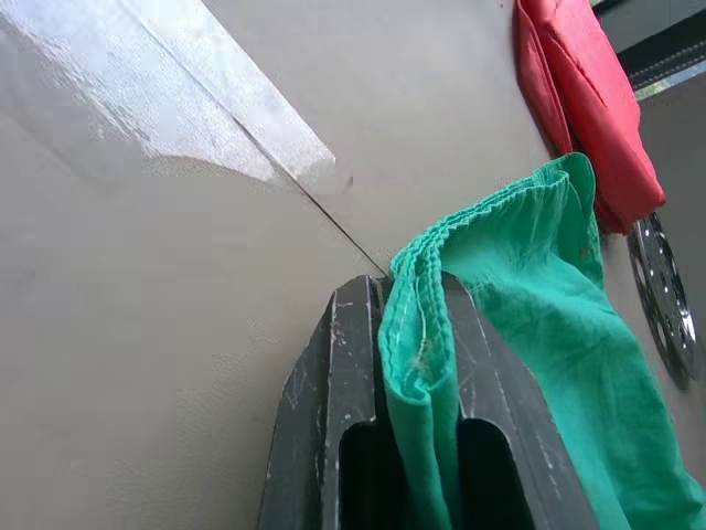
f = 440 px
Query: Between point (367, 131) and point (18, 338), which is at greater depth?
Result: point (367, 131)
Query: Determine whether point (81, 122) is located at a distance greater than 20 cm from the camera.
Result: no
Query: How far back from the lens is point (630, 489)?
Result: 15.1 cm
Query: What's the range from the camera to point (274, 373)?
Result: 8.7 cm
Query: What's the z-distance of point (72, 235) from the camera?
Result: 7.1 cm
Query: Depth reading at point (83, 369)?
Result: 6.6 cm
Query: How far does point (83, 369) sit from point (274, 373)?
Result: 3.3 cm
